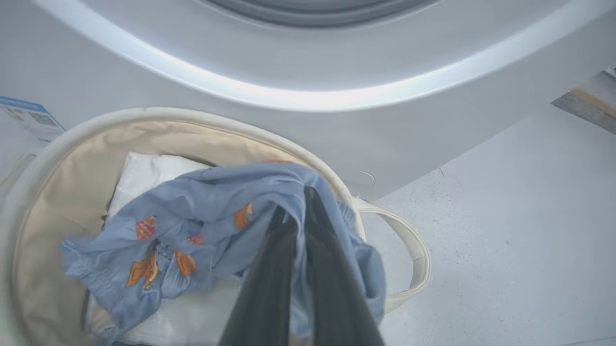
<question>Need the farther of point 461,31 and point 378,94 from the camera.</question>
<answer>Point 378,94.</answer>
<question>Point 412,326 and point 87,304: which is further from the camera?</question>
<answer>Point 412,326.</answer>
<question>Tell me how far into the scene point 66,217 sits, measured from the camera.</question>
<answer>23.6 centimeters.</answer>
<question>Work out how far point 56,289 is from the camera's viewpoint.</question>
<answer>20.9 centimeters.</answer>
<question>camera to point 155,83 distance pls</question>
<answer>23.9 centimeters.</answer>
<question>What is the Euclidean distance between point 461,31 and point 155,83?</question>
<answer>29.0 centimeters.</answer>
